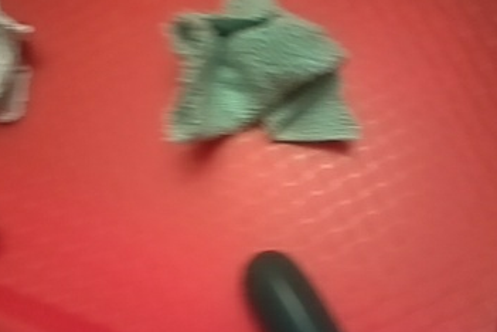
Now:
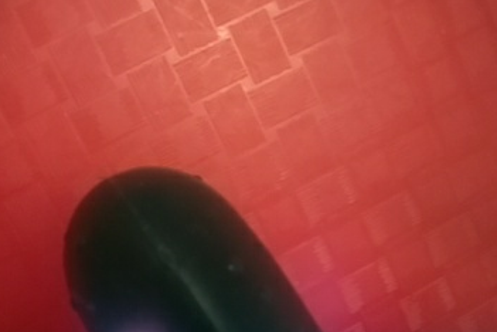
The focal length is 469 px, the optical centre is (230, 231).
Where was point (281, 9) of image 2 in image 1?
[310, 191]
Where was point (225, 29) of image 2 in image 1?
[289, 200]
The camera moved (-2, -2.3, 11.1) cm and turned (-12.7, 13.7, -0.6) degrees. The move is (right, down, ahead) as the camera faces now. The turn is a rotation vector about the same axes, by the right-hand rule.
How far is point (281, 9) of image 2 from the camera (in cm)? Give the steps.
Same point in image 1: (310, 191)
Lens distortion: small
Corrected for the turn = (310, 191) rotated by (12.7, -13.7, 0.6) degrees = (199, 83)
Parallax in x = 199 - 281 = -82 px
Pixels from centre = 199 - 230 = -31 px
Depth = (focal length * move right - pixels from centre * move ahead) / parallax = (469 * (-2) - (-31) * 11.1) / (-82) = (-938 - (-344.1)) / (-82) = -593.9 / (-82) = 7.2 cm
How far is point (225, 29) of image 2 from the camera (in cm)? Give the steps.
Same point in image 1: (289, 200)
Lens distortion: small
Corrected for the turn = (289, 200) rotated by (12.7, -13.7, 0.6) degrees = (177, 92)
Parallax in y = 92 - 29 = 63 px
Pixels from centre = 92 - 231 = -139 px
Depth = (focal length * move down - pixels from centre * move ahead) / parallax = (469 * (-2.3) - (-139) * 11.1) / 63 = (-1078.7 - (-1542.9)) / 63 = 464.2 / 63 = 7.4 cm
